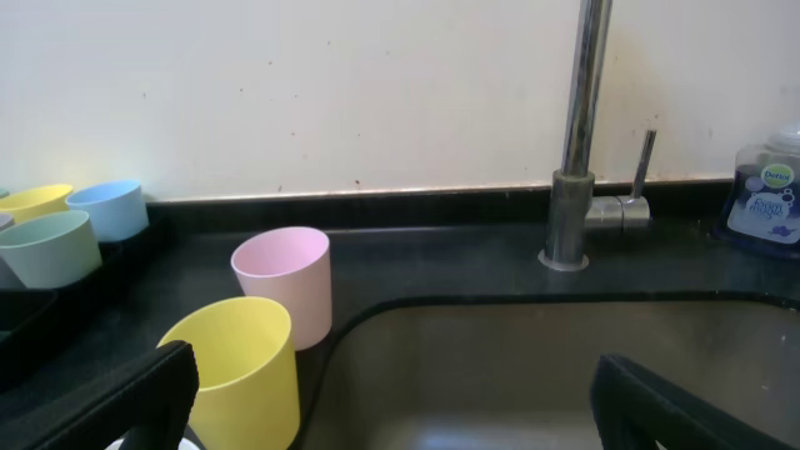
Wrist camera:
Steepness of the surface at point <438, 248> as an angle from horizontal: 0 degrees
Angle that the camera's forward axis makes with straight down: 62 degrees
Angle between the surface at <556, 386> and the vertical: 79 degrees
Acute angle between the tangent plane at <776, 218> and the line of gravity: 0 degrees
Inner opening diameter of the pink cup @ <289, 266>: 68 mm
